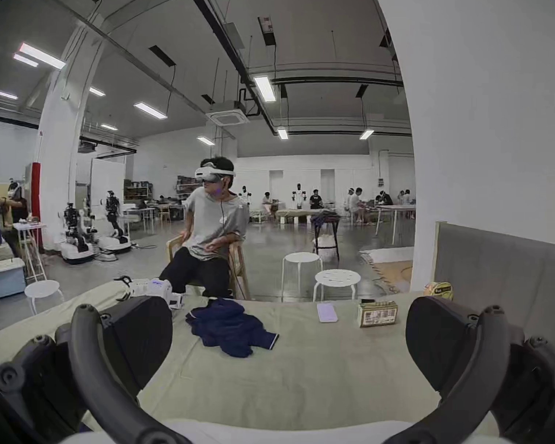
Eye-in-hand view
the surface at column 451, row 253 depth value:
0.74 m
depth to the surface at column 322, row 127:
8.61 m
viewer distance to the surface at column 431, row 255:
1.09 m
